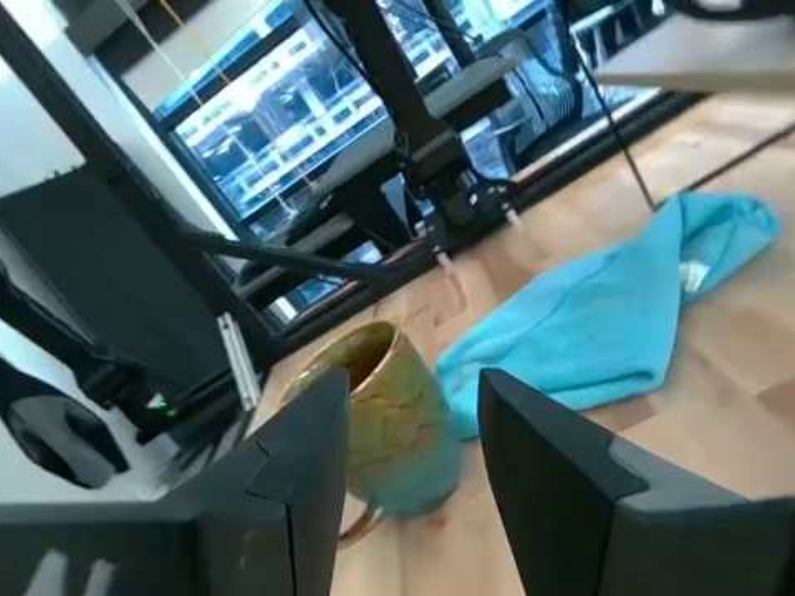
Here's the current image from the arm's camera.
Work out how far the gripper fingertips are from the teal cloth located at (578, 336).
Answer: 0.318 m, roughly.
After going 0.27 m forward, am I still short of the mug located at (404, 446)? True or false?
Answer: False.
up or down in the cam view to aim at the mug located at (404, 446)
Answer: Head down to aim at the mug located at (404, 446).
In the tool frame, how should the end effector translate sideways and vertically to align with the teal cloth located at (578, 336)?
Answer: Aligning the claw with the teal cloth located at (578, 336) in the tool frame takes 0.143 m right and 0.109 m down.
